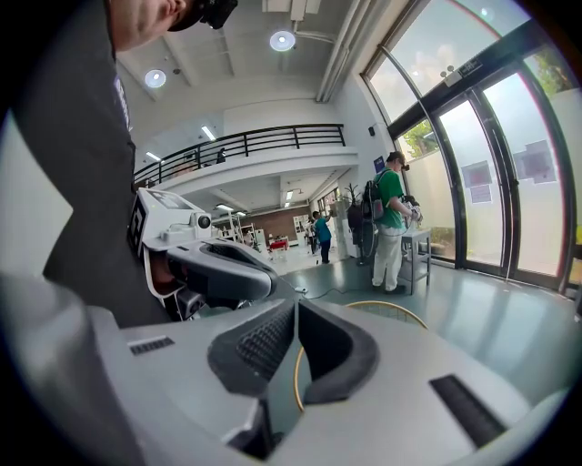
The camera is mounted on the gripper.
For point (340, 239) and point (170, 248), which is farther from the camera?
Point (340, 239)

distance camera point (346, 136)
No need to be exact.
3.1 meters

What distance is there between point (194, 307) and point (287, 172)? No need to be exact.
3.2 meters

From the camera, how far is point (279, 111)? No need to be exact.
2.9 meters

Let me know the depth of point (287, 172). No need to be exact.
3.0 meters

